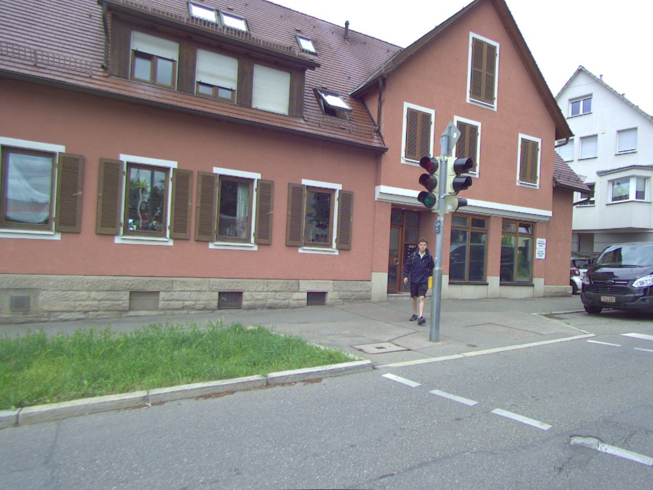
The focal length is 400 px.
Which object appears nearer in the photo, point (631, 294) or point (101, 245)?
point (101, 245)

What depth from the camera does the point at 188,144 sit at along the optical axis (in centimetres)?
907

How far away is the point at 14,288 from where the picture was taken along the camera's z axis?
25.1 ft

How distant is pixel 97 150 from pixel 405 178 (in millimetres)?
7677

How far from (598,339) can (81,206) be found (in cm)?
994

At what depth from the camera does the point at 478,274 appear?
1375 cm

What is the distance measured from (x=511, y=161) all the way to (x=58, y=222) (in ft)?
42.8

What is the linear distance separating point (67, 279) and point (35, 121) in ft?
9.83

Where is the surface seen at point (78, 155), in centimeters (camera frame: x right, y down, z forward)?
(-495, -172, 808)

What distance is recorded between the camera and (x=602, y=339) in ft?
22.5

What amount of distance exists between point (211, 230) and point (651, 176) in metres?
23.9

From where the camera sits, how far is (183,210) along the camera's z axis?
902cm

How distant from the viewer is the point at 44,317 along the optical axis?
25.4 ft

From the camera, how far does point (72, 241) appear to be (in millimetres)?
8100

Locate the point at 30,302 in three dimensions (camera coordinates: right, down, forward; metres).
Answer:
(-5.67, 1.07, 7.74)

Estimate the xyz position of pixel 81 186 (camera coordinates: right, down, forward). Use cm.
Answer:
(-495, -113, 817)

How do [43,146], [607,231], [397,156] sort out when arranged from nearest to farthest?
[43,146] → [397,156] → [607,231]

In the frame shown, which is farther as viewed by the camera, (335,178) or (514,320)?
(335,178)

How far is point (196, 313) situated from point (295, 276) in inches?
106

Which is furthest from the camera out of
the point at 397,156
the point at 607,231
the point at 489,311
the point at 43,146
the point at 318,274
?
the point at 607,231

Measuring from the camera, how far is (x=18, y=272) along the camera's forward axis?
7.66m

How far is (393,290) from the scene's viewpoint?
11725mm
